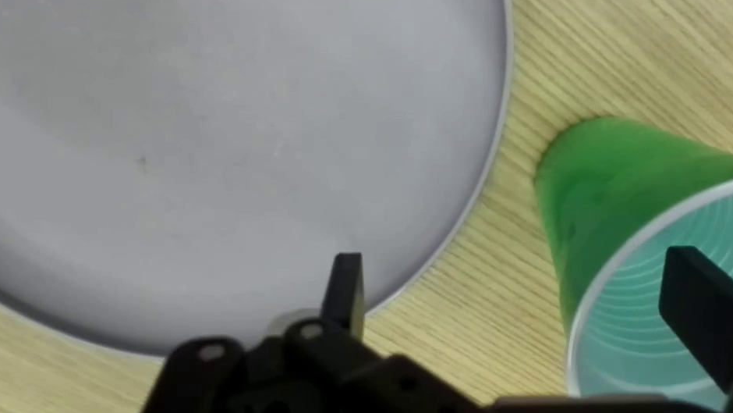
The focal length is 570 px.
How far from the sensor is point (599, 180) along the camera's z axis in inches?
6.84

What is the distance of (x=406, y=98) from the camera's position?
22.5 cm

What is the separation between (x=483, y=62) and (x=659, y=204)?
0.10 metres

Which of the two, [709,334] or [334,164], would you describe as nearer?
[709,334]

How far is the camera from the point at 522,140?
9.13 inches

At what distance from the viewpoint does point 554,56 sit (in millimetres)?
219

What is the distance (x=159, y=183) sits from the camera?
0.24m

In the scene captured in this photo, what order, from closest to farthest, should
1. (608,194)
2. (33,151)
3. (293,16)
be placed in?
(608,194) → (293,16) → (33,151)

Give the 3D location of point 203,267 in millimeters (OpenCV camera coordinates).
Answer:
(-71, 27, 254)

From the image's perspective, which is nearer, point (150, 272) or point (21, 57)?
point (21, 57)

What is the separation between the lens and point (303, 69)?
0.736ft

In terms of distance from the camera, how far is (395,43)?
0.22 meters

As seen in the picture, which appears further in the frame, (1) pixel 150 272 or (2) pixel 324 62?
(1) pixel 150 272

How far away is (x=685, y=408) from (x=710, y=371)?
0.05m

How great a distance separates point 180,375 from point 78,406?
21.9 centimetres

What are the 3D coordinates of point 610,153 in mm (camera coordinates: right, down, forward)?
(80, -18, 184)

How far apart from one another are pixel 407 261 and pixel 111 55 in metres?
0.14

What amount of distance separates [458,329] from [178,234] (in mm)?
132

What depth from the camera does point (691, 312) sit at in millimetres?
141

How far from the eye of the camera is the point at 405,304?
260 millimetres

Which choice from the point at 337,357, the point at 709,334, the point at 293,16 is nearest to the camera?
the point at 337,357

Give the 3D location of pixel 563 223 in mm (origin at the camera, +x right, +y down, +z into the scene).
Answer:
(64, 6, 183)

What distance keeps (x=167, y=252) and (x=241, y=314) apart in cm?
4.2
